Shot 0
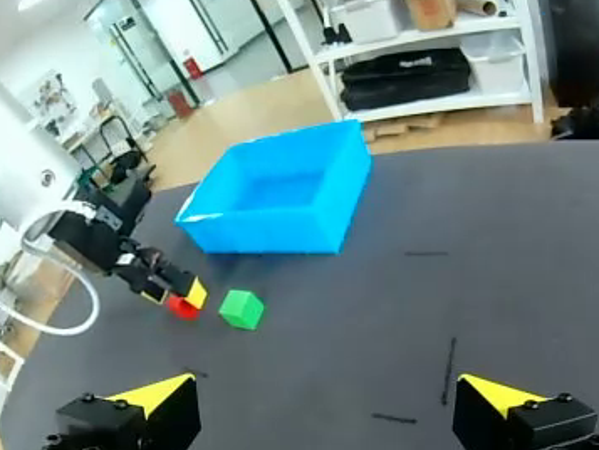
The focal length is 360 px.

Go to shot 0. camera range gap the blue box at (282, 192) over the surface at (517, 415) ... 46.4cm
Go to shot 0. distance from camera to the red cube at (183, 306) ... 41.0cm
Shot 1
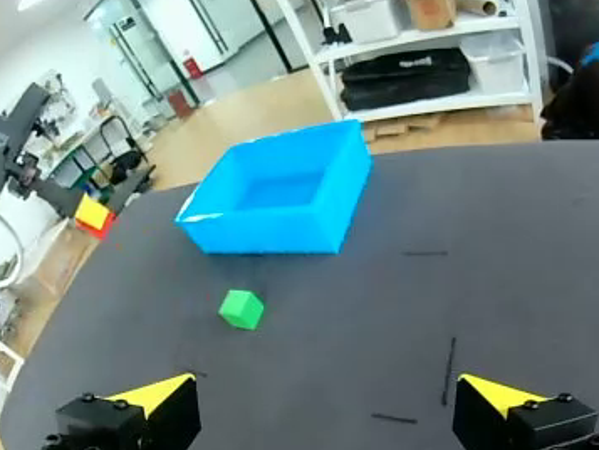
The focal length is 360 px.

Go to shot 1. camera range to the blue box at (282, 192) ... 52.6cm
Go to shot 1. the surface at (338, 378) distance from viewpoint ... 28.0cm
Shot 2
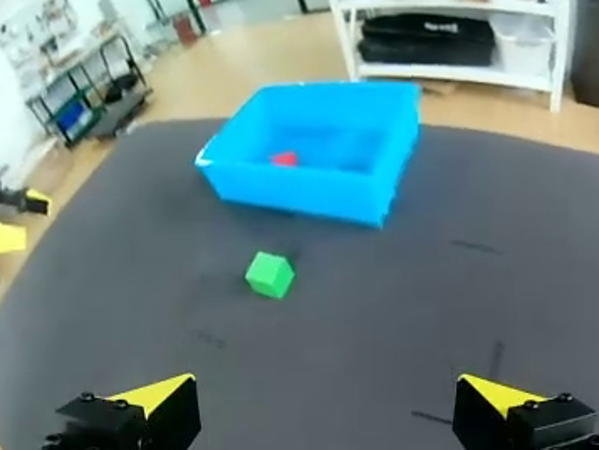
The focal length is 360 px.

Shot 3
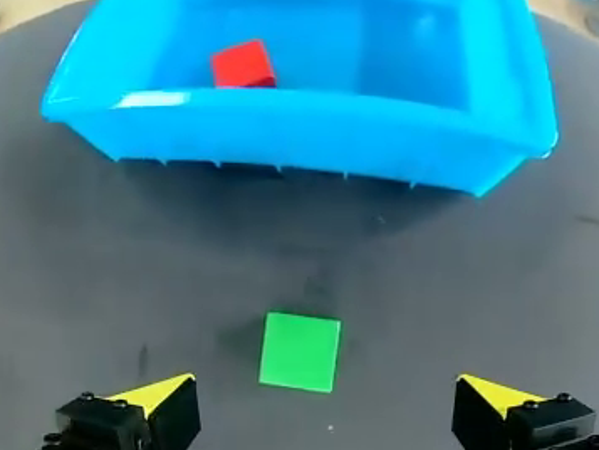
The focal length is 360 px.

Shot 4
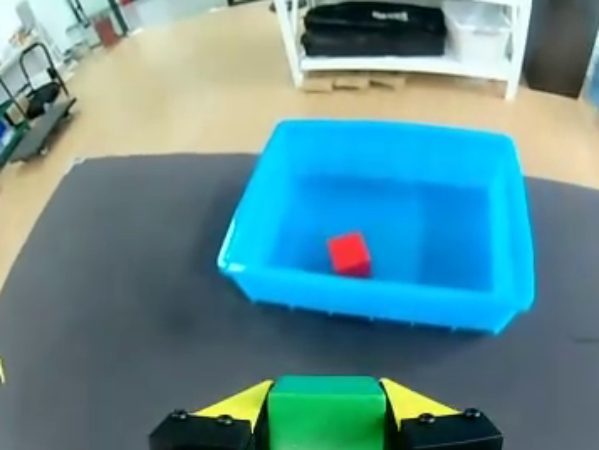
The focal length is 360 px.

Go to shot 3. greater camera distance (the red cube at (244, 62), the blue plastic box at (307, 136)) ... the red cube
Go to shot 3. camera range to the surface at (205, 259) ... 18.1cm
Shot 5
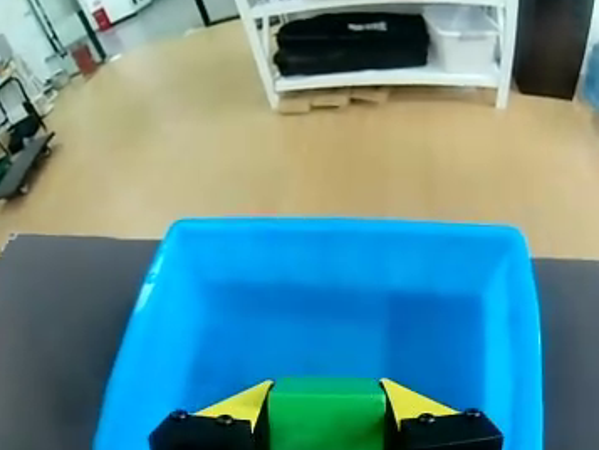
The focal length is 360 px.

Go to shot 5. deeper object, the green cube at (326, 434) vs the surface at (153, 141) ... the surface at (153, 141)
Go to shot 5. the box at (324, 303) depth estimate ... 24.6cm
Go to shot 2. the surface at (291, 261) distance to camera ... 36.3cm
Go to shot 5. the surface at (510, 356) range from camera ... 14.6cm
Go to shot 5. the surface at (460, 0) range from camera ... 105.3cm
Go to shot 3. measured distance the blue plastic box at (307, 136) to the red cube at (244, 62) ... 6.5cm
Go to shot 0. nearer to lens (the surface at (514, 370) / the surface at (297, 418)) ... the surface at (514, 370)
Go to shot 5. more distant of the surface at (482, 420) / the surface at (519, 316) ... the surface at (519, 316)
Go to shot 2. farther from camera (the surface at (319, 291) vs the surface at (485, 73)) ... the surface at (485, 73)
